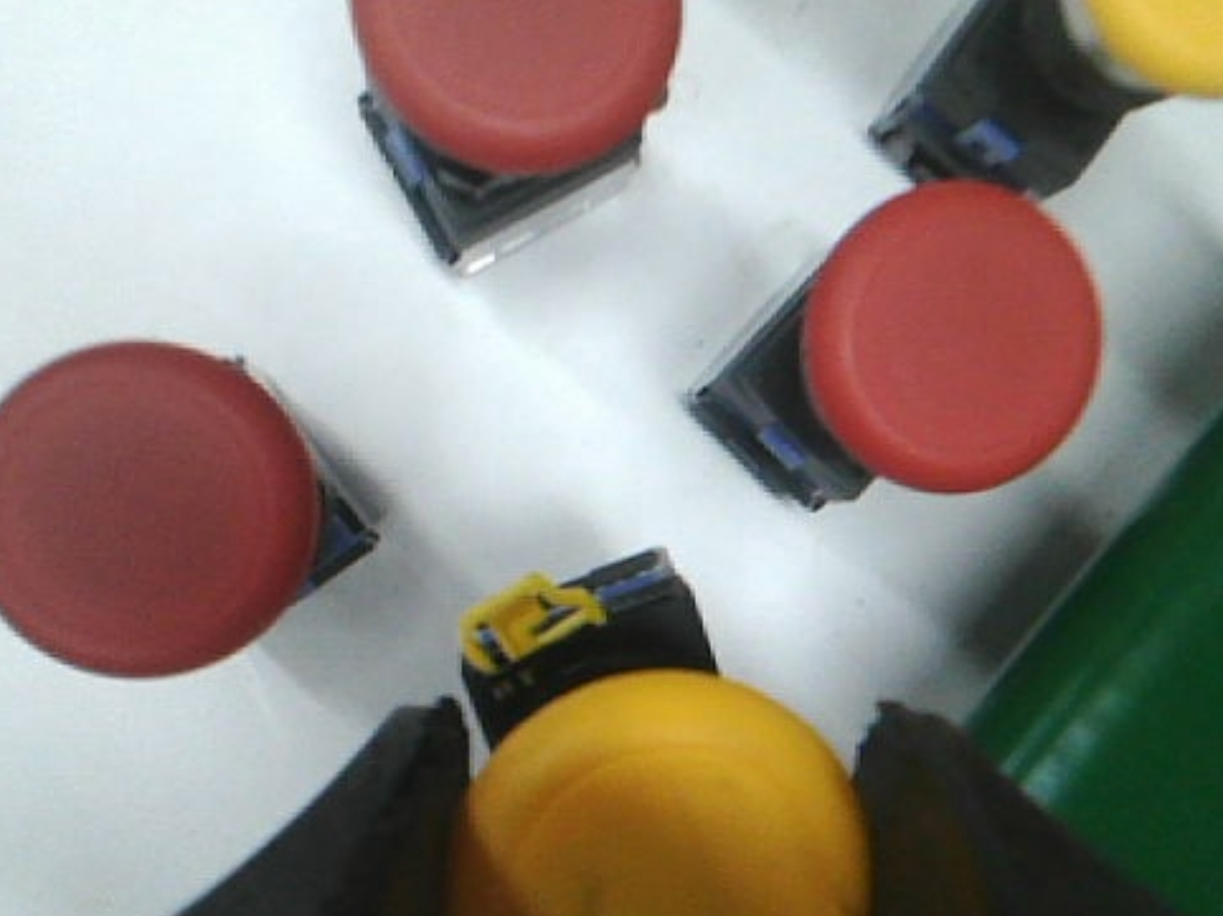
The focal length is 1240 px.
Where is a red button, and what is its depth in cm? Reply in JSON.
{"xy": [140, 488], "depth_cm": 14.0}
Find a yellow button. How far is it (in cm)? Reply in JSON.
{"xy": [658, 869], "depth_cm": 11.1}
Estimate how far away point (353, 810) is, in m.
0.10
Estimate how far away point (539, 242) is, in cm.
22.1
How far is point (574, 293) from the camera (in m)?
0.22
